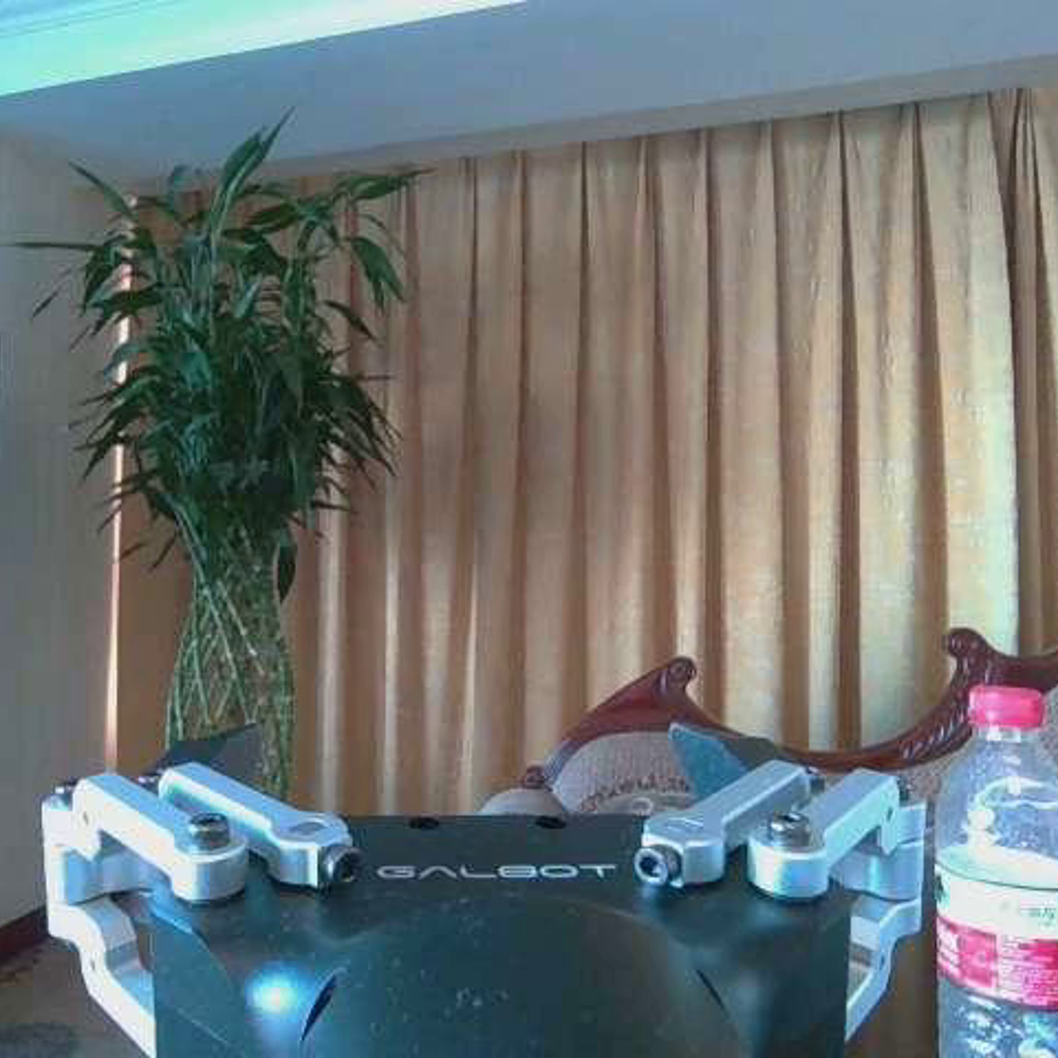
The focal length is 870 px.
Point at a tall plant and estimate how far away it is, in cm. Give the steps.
Pixel: (241, 419)
Endpoints: (83, 444), (391, 466)
Size in pixels = √((391 − 83)² + (466 − 444)²) = 309 px
True size ≈ 74.5 cm
Depth = focal length × true size / size in pixels = 870 × 74.5 / 309 = 209.8 cm
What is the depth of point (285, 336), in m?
2.085
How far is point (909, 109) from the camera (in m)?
2.307
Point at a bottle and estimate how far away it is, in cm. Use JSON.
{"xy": [1010, 832], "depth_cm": 42.3}
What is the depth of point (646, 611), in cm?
244.4
